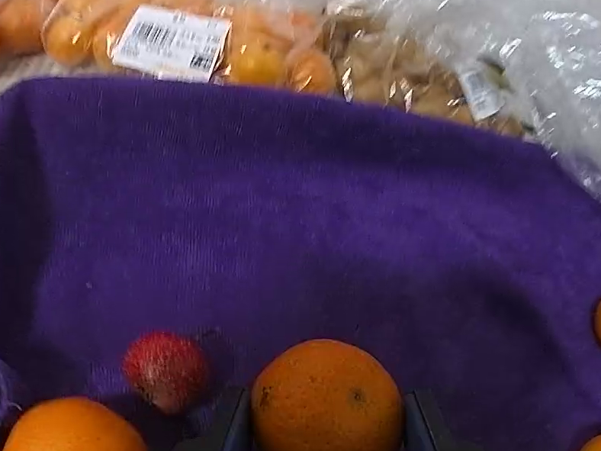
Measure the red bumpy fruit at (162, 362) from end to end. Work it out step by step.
True size ≈ 2.4 cm
Opposite edges: (142, 335), (193, 404)
Size in pixels = √((193 - 142)² + (404 - 335)²) = 86 px
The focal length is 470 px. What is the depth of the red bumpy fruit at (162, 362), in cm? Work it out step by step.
Depth = focal length · true size / size in pixels = 470 · 2.4 / 86 = 13.1 cm
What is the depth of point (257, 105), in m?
0.182
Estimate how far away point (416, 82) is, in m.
0.238
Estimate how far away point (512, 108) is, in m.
0.236
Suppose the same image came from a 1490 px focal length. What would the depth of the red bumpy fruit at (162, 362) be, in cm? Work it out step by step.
Depth = focal length · true size / size in pixels = 1490 · 2.4 / 86 = 41.6 cm
